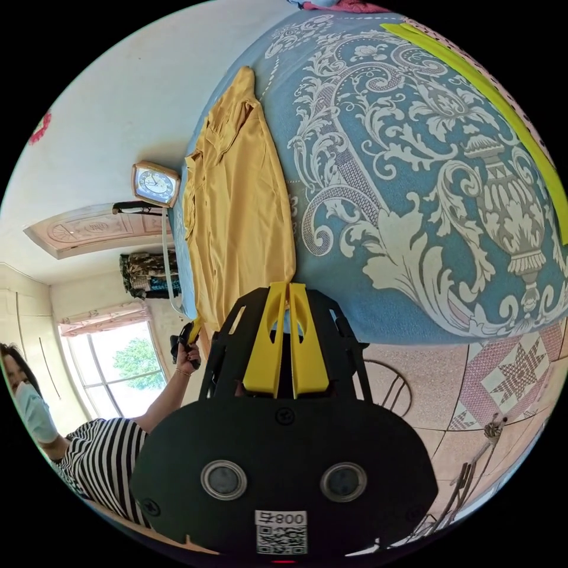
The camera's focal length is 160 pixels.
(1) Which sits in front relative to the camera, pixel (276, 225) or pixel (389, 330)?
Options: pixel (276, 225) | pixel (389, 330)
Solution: pixel (389, 330)
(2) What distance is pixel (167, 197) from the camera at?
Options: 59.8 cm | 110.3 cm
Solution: 110.3 cm
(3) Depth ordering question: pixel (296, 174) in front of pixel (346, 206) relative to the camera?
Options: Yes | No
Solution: No
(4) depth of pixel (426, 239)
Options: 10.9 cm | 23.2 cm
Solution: 10.9 cm
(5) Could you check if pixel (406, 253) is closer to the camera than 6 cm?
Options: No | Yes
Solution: No
